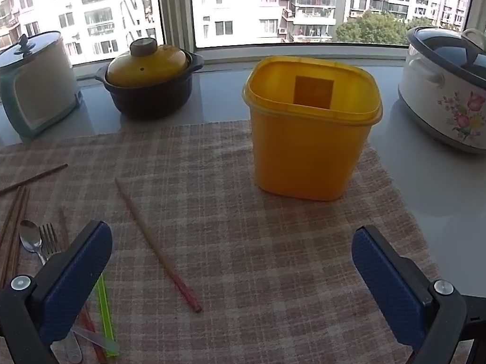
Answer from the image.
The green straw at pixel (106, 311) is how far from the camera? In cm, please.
The green straw at pixel (106, 311) sits about 24.0 cm away.

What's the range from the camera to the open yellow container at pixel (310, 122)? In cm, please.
Roughly 26.1 cm.

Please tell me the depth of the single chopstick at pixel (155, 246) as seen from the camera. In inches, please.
11.9 in from the camera.

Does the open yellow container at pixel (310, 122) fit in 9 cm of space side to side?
no

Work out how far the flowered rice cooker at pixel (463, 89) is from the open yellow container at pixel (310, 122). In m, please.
0.292 m

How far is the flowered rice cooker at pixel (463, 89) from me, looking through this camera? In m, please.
The flowered rice cooker at pixel (463, 89) sits about 0.328 m away.

